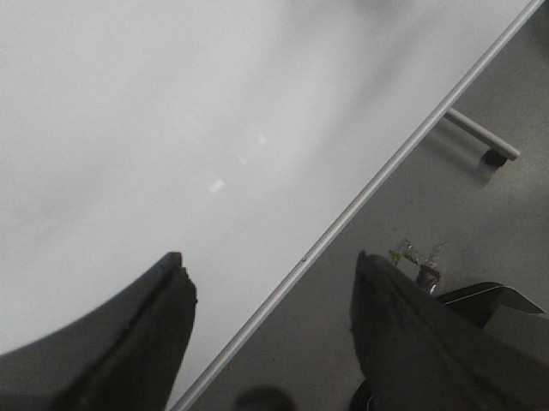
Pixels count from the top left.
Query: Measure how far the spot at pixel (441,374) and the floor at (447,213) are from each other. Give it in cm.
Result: About 105.7 cm.
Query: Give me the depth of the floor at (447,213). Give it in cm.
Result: About 104.2 cm.
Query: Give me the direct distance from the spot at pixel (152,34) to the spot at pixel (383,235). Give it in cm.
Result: About 84.4 cm.
